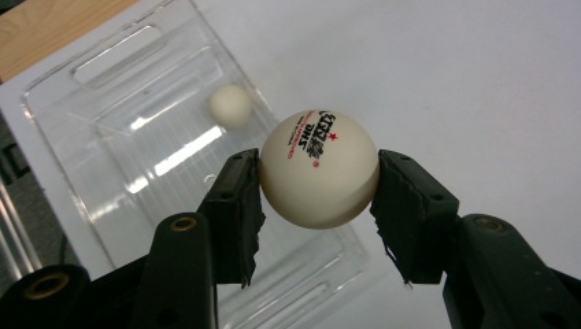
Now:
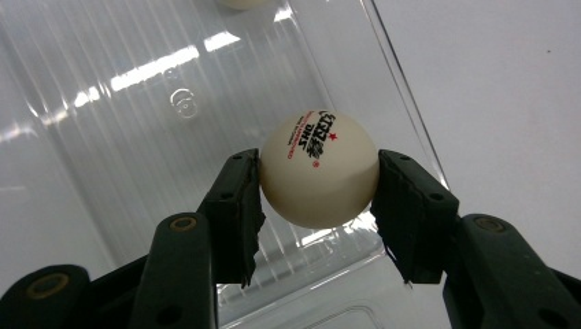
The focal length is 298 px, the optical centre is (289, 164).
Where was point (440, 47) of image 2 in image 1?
[355, 119]
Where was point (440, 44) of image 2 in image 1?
[355, 118]
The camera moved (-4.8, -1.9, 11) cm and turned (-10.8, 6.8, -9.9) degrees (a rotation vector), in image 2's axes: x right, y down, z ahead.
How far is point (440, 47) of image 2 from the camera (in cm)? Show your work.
In image 1: (355, 119)
Lens distortion: small
Corrected for the turn = (355, 119) rotated by (10.8, -6.8, 9.9) degrees = (333, 70)
Shift in x = 333 - 440 = -107 px
Pixels from centre = 333 - 289 = 44 px
Depth = (focal length * move right - pixels from centre * move ahead) / shift = (298 * (-4.8) - 44 * 11) / (-107) = (-1430.4 - 484) / (-107) = -1914.4 / (-107) = 17.9 cm
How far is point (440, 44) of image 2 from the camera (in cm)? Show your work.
In image 1: (355, 118)
Lens distortion: small
Corrected for the turn = (355, 118) rotated by (10.8, -6.8, 9.9) degrees = (333, 69)
Shift in x = 333 - 440 = -107 px
Pixels from centre = 333 - 289 = 44 px
Depth = (focal length * move right - pixels from centre * move ahead) / shift = (298 * (-4.8) - 44 * 11) / (-107) = (-1430.4 - 484) / (-107) = -1914.4 / (-107) = 17.9 cm
